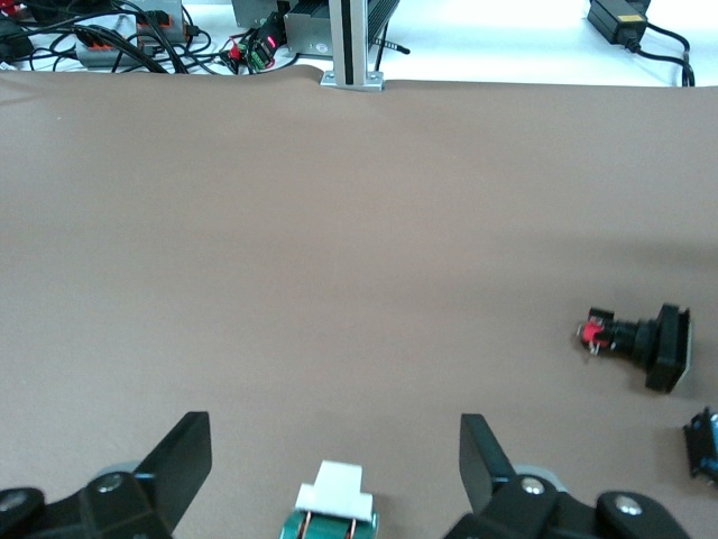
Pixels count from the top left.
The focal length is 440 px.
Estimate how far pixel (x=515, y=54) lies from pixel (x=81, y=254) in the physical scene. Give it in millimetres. ~612 mm.
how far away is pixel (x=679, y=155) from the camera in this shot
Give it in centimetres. ~44.9 cm.
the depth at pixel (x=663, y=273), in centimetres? ~34.9 cm.
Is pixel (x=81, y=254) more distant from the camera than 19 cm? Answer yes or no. Yes.
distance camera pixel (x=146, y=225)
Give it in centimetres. ~40.2 cm.
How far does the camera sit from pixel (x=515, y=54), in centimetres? ~62.8 cm.
